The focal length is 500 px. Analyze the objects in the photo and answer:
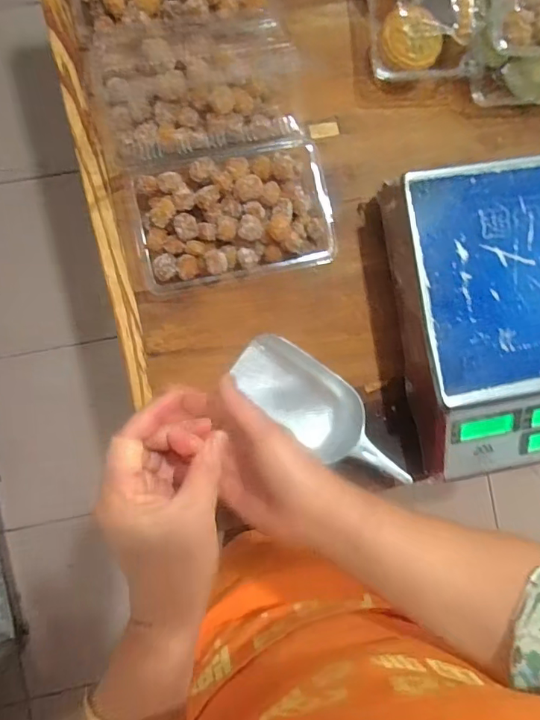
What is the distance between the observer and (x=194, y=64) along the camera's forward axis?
0.515 meters

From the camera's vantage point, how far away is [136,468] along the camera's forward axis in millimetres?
310

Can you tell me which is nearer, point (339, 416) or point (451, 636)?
point (451, 636)

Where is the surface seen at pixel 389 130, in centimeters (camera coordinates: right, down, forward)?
(13.9, -26.7, 58.7)

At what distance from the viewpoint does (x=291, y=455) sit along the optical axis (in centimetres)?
34.0

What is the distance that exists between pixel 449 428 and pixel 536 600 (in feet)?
0.793

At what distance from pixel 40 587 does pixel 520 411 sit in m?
1.240

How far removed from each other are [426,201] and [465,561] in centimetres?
32.6

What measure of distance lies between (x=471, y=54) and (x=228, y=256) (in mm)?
335

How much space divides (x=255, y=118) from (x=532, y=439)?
1.502ft

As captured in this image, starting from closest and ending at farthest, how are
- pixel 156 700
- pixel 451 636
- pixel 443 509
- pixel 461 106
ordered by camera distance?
pixel 156 700 < pixel 451 636 < pixel 461 106 < pixel 443 509

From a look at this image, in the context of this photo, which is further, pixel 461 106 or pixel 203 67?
pixel 461 106

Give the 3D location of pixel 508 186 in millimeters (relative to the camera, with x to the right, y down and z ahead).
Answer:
(233, -170, 494)

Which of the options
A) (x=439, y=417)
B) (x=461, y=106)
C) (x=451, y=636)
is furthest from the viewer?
(x=461, y=106)

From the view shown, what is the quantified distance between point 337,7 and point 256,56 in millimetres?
115

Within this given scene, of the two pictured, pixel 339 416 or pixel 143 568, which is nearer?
pixel 143 568

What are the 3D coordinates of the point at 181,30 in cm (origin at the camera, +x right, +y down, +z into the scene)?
(-9.4, -35.2, 53.8)

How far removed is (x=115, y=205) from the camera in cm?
56.0

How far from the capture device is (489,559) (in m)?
0.308

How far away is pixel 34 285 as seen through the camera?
139.2 cm

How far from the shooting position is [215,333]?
1.896ft

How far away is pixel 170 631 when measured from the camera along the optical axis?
0.967ft

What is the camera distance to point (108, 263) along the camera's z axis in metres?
0.560
